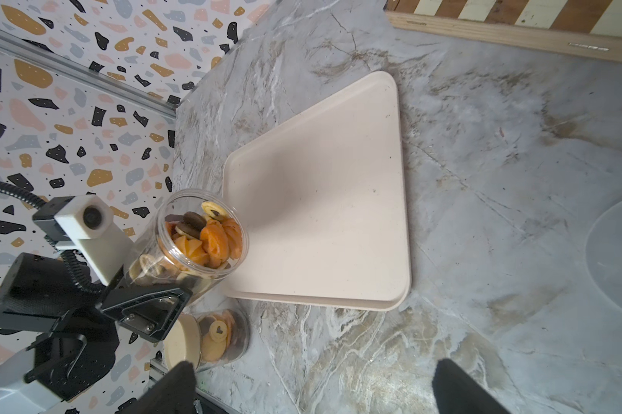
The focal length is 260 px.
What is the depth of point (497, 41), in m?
0.238
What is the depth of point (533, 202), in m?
0.214
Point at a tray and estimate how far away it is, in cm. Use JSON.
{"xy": [314, 182], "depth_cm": 37.5}
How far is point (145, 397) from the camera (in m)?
0.074
